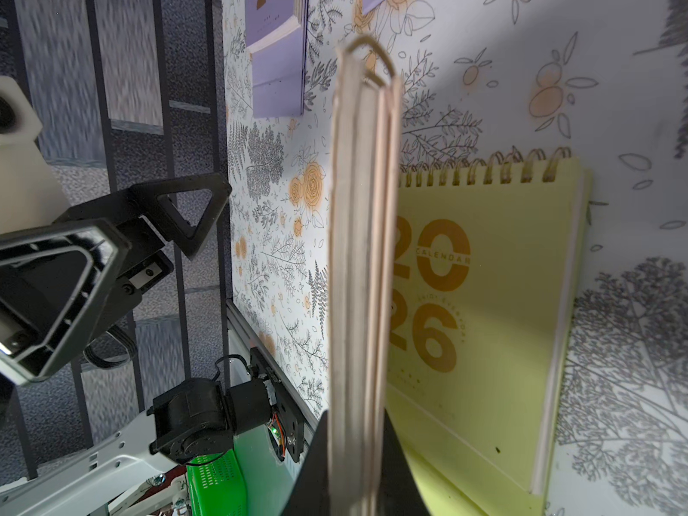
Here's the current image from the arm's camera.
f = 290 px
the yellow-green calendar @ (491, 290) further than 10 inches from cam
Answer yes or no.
No
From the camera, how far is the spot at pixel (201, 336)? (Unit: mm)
684 millimetres
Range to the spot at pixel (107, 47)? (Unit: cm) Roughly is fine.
50 centimetres
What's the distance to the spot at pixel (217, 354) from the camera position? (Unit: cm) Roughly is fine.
72 centimetres
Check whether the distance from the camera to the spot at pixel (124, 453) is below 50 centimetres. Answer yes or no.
Yes
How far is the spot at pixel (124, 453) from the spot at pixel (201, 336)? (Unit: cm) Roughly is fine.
37 centimetres
